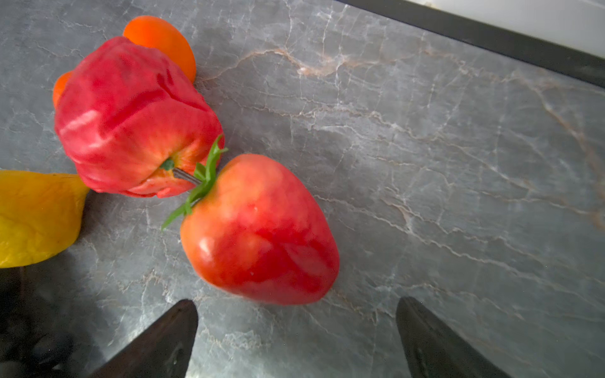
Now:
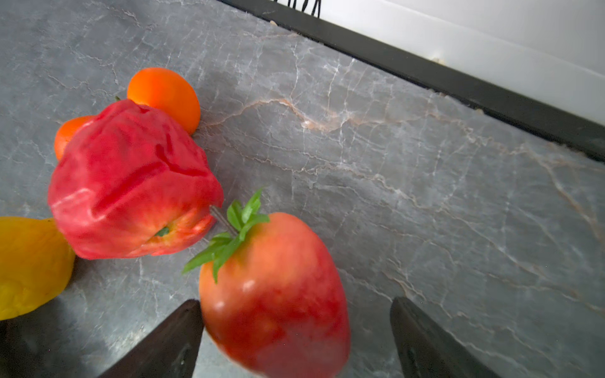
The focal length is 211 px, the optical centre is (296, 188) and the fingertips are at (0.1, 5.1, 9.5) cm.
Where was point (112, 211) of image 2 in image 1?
[120, 131]
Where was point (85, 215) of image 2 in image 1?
[93, 136]
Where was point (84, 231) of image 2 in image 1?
[93, 151]
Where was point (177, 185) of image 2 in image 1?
[179, 112]
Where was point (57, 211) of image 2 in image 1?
[65, 136]
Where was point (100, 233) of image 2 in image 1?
[109, 156]
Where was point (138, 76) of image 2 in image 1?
[131, 24]
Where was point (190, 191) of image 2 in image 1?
[192, 120]
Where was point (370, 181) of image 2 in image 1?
[366, 119]
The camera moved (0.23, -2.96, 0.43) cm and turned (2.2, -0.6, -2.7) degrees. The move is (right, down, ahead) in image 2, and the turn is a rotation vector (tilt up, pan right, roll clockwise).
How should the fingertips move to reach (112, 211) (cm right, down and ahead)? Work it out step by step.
In image 1: (120, 131)
Lens distortion: small
With the camera's turn undone = (120, 131) rotated by (-2.2, 0.6, 2.7) degrees = (128, 132)
Shift in y = 132 − 211 = -79 px
Pixels from centre = 132 − 188 = -56 px
Depth = (focal length × move down − pixels from centre × move ahead) / shift = (211 × (-2.96) − (-56) × 0.43) / (-79) = (-624.56 − (-24.08)) / (-79) = -600.48 / (-79) = 7.6 cm
Right of the camera = (x − centre x) × depth / focal length = (112 − 296) × 7.6 / 211 = -6.6 cm
Down from the camera = (y − centre y) × depth / focal length = (211 − 188) × 7.6 / 211 = 0.8 cm
From the fingertips = (right, down, depth) − fingertips = (-6.6, 0.8, 7.6) − (0.1, 5.1, 9.5) = (-6.7, -4.3, -1.9) cm
If I closed now, would that point be between the fingertips? no
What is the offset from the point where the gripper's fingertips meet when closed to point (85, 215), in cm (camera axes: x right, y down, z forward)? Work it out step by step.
In image 1: (93, 136)
Lens distortion: small
With the camera's turn undone = (93, 136) rotated by (-2.2, 0.6, 2.7) degrees = (102, 136)
Shift in y = 136 − 215 = -79 px
Pixels from centre = 136 − 188 = -52 px
Depth = (focal length × move down − pixels from centre × move ahead) / shift = (211 × (-2.96) − (-52) × 0.43) / (-79) = (-624.56 − (-22.36)) / (-79) = -602.2 / (-79) = 7.6 cm
Right of the camera = (x − centre x) × depth / focal length = (85 − 296) × 7.6 / 211 = -7.6 cm
Down from the camera = (y − centre y) × depth / focal length = (215 − 188) × 7.6 / 211 = 1.0 cm
From the fingertips = (right, down, depth) − fingertips = (-7.6, 1.0, 7.6) − (0.1, 5.1, 9.5) = (-7.7, -4.1, -1.9) cm
If I closed now, would that point be between the fingertips? no
